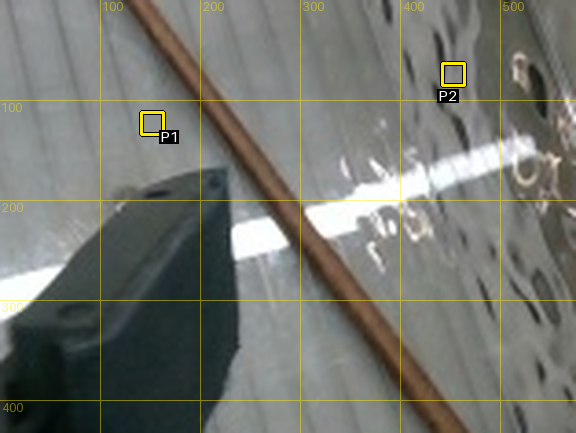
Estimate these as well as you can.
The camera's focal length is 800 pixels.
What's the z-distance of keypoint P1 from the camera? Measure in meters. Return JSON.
{"value_m": 0.21}
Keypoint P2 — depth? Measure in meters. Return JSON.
{"value_m": 0.18}
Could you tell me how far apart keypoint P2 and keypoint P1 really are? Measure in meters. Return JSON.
{"value_m": 0.08}
